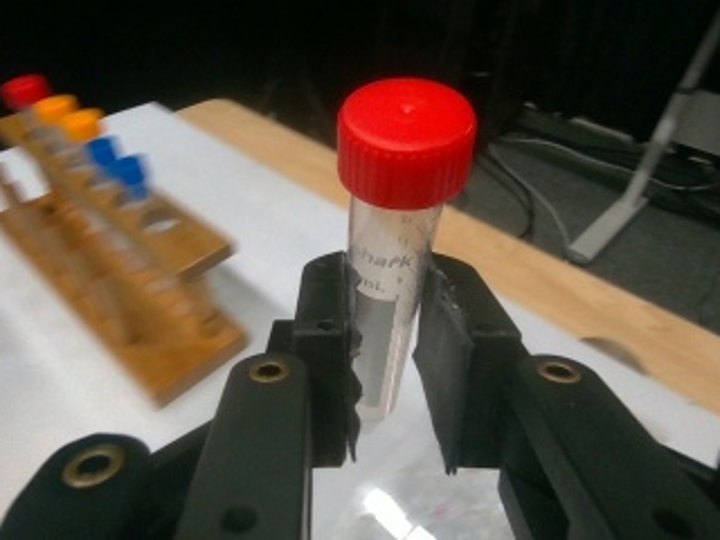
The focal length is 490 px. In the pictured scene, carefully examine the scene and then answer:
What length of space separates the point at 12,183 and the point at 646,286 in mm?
1415

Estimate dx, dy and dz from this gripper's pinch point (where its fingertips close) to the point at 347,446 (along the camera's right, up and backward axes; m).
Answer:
(-0.005, -0.023, 0.031)

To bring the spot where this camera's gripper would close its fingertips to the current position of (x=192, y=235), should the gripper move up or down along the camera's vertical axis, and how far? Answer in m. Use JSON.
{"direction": "up", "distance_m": 0.025}

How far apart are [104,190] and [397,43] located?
1337 millimetres

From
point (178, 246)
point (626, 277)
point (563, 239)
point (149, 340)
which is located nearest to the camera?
point (178, 246)

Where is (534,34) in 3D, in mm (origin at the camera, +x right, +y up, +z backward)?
(576, 779, -1639)

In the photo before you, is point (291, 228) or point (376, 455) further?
point (291, 228)

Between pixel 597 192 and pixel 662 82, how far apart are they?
1.717 ft

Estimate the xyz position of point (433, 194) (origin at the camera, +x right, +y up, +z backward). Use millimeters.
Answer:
(9, 10, -63)

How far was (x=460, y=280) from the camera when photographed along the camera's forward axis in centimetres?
9.1

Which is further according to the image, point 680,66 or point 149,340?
point 680,66

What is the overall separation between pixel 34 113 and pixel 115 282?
0.382ft

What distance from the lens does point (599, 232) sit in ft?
4.740

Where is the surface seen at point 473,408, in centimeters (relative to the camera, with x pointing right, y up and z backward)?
(1.8, -2.2, -7.8)

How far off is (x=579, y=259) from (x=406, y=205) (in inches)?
56.39

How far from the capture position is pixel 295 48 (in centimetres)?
152.4

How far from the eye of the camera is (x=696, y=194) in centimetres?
166.0

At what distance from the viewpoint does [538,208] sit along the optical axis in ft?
5.178

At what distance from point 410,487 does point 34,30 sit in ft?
3.456

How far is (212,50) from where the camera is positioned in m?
1.312

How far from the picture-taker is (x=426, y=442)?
0.272m

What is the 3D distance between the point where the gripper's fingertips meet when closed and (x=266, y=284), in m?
0.256

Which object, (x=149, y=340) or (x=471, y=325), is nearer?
(x=471, y=325)

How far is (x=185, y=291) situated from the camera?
271 mm

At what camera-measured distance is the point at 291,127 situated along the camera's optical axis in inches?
64.15

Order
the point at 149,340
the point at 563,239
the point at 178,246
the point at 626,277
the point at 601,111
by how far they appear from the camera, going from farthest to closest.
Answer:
the point at 601,111 → the point at 563,239 → the point at 626,277 → the point at 149,340 → the point at 178,246

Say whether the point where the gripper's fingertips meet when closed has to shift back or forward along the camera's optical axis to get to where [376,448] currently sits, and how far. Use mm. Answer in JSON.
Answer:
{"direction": "forward", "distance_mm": 154}
